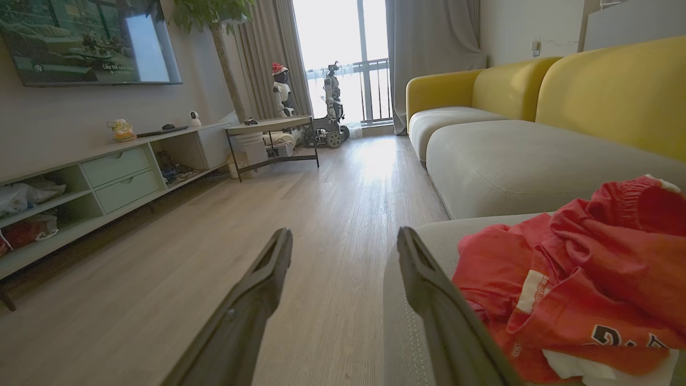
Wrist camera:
Comparing how far the point at (x=318, y=161) and the point at (x=355, y=234) are from the camera, the farther is the point at (x=318, y=161).
Of the point at (x=133, y=136) and the point at (x=355, y=52), the camera is closer to the point at (x=133, y=136).
The point at (x=133, y=136) lies at a distance from the point at (x=442, y=66) of about 3.3 meters.
